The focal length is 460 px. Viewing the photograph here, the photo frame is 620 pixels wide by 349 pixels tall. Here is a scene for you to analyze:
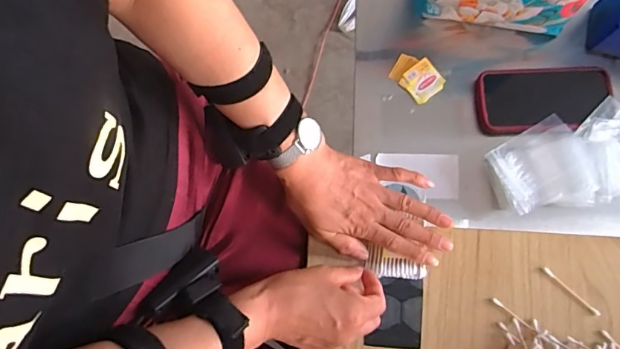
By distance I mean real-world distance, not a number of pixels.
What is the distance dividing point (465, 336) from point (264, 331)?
0.231 metres

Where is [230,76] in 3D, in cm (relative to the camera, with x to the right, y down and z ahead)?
(-6.6, -8.1, 38.1)

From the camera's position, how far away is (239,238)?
0.493 meters

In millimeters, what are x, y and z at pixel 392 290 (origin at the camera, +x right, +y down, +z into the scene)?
(90, 127, 503)

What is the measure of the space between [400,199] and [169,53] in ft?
0.912

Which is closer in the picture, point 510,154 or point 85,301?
point 85,301

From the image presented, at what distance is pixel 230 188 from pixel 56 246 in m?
0.254

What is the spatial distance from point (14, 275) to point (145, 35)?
0.706 ft

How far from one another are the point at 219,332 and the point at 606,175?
498 millimetres

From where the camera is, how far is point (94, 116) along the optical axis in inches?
9.48

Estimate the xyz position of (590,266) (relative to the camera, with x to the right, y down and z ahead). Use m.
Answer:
(0.314, 0.103, 0.514)

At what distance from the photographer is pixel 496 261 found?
0.514 m

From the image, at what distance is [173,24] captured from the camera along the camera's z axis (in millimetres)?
356

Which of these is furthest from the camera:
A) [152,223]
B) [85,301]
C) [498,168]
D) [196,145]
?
[498,168]

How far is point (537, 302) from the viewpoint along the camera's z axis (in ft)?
1.659

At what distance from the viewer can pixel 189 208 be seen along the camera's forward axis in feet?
1.393

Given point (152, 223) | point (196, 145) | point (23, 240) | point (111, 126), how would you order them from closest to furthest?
point (23, 240)
point (111, 126)
point (152, 223)
point (196, 145)

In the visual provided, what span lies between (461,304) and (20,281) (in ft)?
1.379

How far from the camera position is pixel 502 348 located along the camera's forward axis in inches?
19.28

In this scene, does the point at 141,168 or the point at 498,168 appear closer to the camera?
the point at 141,168

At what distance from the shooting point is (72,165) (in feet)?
0.751

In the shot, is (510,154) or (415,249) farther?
(510,154)

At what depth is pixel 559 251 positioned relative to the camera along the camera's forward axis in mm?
518
